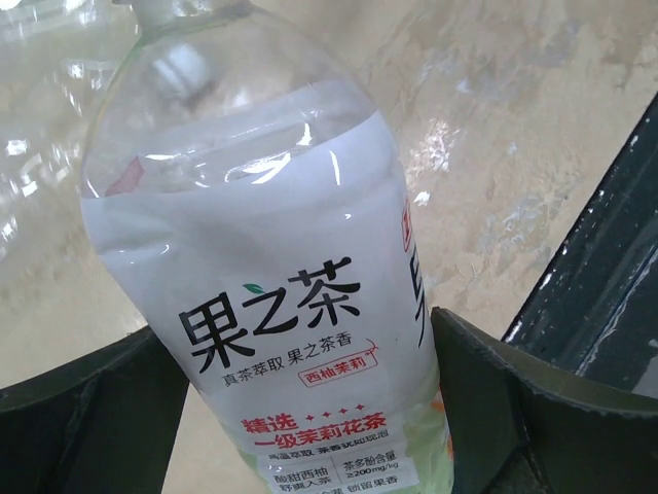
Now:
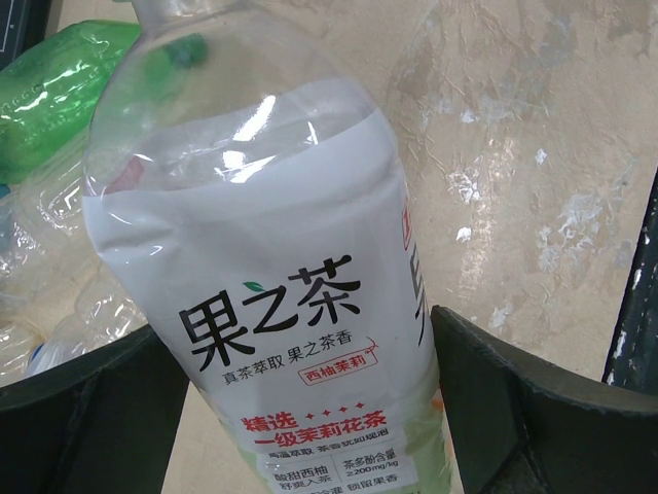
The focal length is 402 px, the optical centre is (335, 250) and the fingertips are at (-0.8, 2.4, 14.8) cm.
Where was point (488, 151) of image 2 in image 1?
[470, 127]
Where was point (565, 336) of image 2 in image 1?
[475, 314]
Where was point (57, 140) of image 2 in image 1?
out of view
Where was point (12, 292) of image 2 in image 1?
out of view
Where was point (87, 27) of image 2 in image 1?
out of view
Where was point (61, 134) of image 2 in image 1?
out of view
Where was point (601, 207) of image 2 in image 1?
[542, 211]
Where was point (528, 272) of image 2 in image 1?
[465, 250]
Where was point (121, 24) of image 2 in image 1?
out of view
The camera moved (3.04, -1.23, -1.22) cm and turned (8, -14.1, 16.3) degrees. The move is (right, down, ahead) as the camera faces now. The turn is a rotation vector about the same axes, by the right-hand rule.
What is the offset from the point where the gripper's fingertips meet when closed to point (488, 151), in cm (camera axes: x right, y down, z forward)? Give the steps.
In image 1: (470, 127)
Lens distortion: small
With the camera's turn undone = (470, 127) rotated by (-8, 14.1, -16.3) degrees = (546, 127)
Disparity in x = 546 - 488 = 58 px
Pixels from centre = 546 - 335 = 211 px
Depth = (focal length × move right - pixels from centre × move ahead) / disparity = (402 × 3.04 - 211 × (-1.22)) / 58 = (1222.08 - (-257.42)) / 58 = 1479.5 / 58 = 25.5 cm
Right of the camera = (x - centre x) × depth / focal length = (488 - 335) × 25.5 / 402 = 9.7 cm
Down from the camera = (y - centre y) × depth / focal length = (151 - 250) × 25.5 / 402 = -6.3 cm
Offset = (right, down, depth) - fingertips = (9.7, -6.3, 25.5) - (-0.8, 2.4, 14.8) = (10.5, -8.7, 10.7) cm
Between the fingers? no
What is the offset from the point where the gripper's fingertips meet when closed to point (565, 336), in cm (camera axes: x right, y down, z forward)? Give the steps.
In image 1: (475, 314)
Lens distortion: small
With the camera's turn undone = (475, 314) rotated by (-8, 14.1, -16.3) degrees = (628, 321)
Disparity in x = 628 - 565 = 63 px
Pixels from centre = 628 - 335 = 293 px
Depth = (focal length × move right - pixels from centre × move ahead) / disparity = (402 × 3.04 - 293 × (-1.22)) / 63 = (1222.08 - (-357.46)) / 63 = 1579.54 / 63 = 25.1 cm
Right of the camera ≈ 14.6 cm
Down from the camera ≈ 5.4 cm
Offset = (right, down, depth) - fingertips = (14.6, 5.4, 25.1) - (-0.8, 2.4, 14.8) = (15.4, 3.0, 10.3) cm
Between the fingers? no
